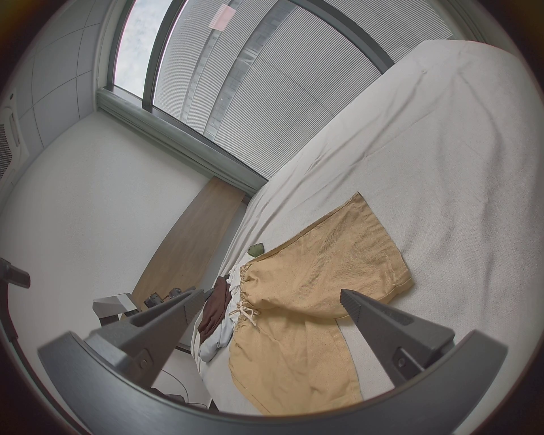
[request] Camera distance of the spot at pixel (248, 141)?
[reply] Looks like 1.23 meters.
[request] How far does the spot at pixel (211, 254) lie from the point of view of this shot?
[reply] 1.09 meters or so.
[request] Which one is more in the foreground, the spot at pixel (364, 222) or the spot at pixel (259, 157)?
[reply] The spot at pixel (364, 222) is nearer the lens.
